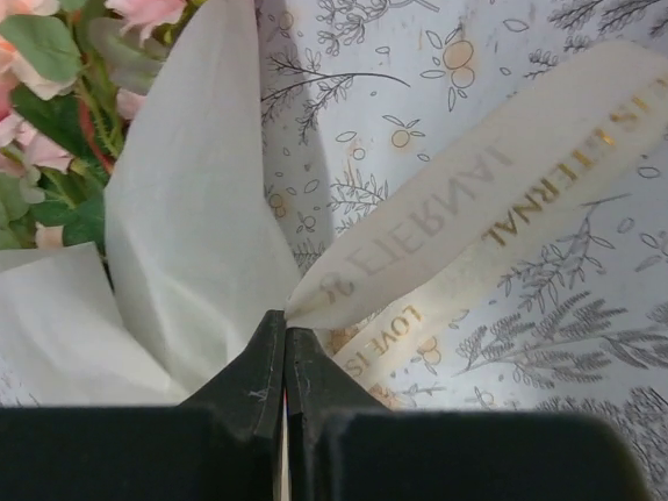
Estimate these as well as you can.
How far off is the surface at column 570, row 35 from whoever took this picture in millimetres?

about 202 mm

Does the gap between the lens and the surface at column 622, row 327 exceed 100 mm?

yes

What depth does the camera see the surface at column 235, row 123 at in millimetres?

about 218 mm

What depth does the camera see the surface at column 253, row 145 at in millimetres?

about 223 mm

Estimate the camera's range to the surface at column 49, row 34. I need it in millimetres.

about 232 mm

What distance separates the surface at column 299, row 8 from the camera in millimetres?

about 257 mm

what's the real distance the surface at column 395, row 283 to the surface at column 570, row 35
I need it in millimetres.

about 124 mm

